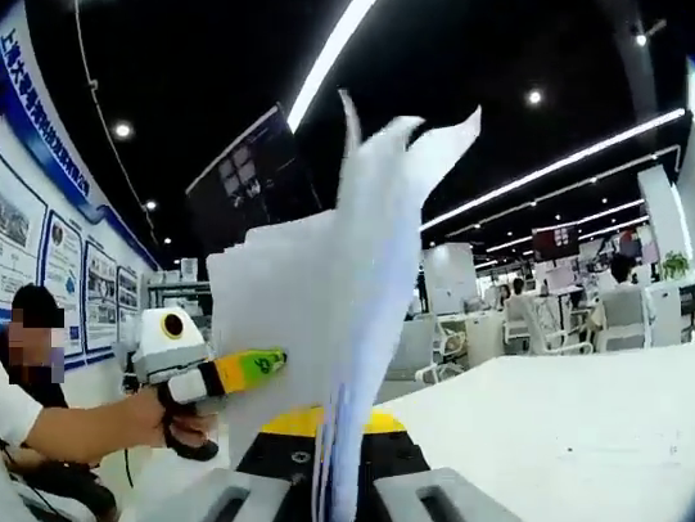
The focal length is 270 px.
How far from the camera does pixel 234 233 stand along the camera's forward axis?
34.60 inches

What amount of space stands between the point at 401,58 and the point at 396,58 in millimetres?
45

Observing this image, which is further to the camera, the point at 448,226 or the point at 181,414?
the point at 448,226

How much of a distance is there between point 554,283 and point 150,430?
10.432 ft

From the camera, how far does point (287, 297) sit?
176 mm

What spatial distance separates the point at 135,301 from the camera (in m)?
3.179

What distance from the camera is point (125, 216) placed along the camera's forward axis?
2898mm

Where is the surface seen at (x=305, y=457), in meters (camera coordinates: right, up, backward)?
(-0.013, -0.062, -0.068)

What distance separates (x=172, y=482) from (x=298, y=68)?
2.557 m

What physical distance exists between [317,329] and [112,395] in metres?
3.245

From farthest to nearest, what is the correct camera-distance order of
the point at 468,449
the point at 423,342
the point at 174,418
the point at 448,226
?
1. the point at 448,226
2. the point at 423,342
3. the point at 468,449
4. the point at 174,418

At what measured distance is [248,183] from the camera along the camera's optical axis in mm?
788

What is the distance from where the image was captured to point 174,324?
227 mm

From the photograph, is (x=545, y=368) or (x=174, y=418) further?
(x=545, y=368)

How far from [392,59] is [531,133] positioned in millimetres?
2274

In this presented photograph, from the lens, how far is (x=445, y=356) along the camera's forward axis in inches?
123.12

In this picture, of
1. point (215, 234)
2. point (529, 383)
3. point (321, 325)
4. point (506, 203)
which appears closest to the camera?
point (321, 325)

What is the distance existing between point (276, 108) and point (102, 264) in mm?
2910

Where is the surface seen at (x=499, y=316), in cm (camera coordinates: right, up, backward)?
(207.2, -71.4, -320.6)

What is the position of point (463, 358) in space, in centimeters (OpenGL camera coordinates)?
(160.2, -129.2, -329.0)

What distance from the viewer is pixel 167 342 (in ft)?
0.679

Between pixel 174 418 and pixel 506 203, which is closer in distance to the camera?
pixel 174 418

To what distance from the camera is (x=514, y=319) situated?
2991 millimetres
